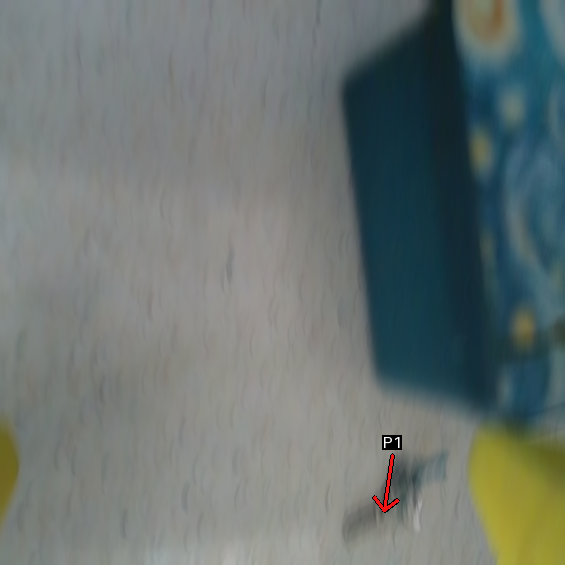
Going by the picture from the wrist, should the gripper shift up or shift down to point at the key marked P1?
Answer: Go down.
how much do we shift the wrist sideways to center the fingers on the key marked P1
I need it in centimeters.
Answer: Roughly 7.6 cm right for the key marked P1.
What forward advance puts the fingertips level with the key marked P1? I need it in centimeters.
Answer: Close to 9.2 cm.
